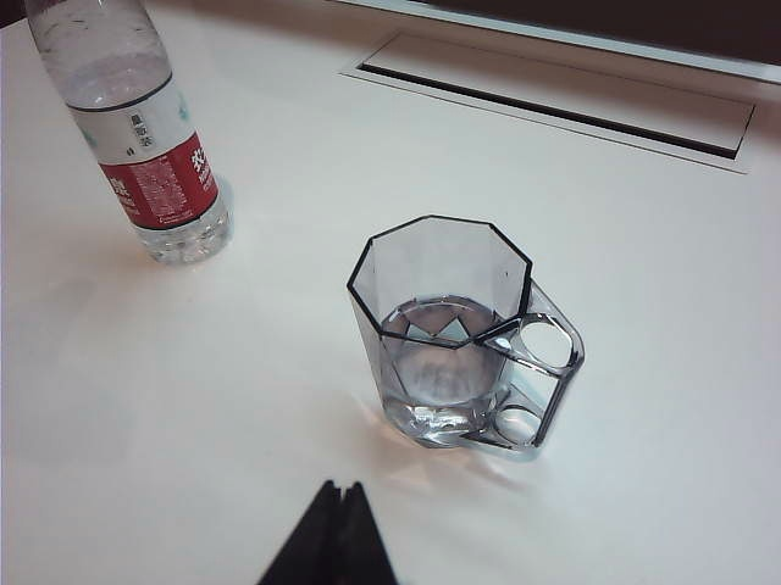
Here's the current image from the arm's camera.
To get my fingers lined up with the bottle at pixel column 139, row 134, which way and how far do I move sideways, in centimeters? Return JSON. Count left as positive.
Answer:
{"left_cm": 15.0}
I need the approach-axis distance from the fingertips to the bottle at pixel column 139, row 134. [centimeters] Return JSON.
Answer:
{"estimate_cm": 26.5}
